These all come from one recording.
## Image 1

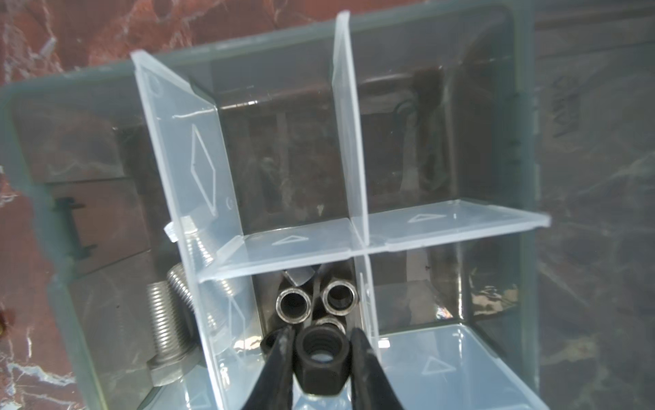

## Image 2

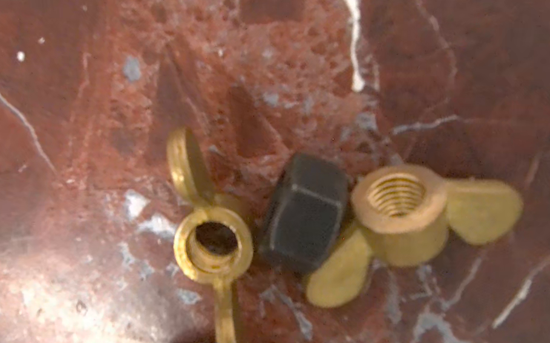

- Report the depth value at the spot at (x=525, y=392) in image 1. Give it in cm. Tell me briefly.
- 9.7 cm or so.
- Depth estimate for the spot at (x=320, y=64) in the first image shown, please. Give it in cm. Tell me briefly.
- I'd say 10.2 cm.
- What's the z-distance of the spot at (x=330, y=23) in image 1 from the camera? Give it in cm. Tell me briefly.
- Around 8.1 cm.
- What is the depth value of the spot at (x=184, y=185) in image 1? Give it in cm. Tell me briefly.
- Maybe 8.5 cm.
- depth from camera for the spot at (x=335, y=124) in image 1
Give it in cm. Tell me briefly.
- Somewhere near 12.9 cm.
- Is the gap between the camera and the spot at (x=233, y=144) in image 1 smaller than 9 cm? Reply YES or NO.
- NO
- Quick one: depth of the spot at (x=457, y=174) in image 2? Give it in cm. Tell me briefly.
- Its depth is about 9.9 cm.
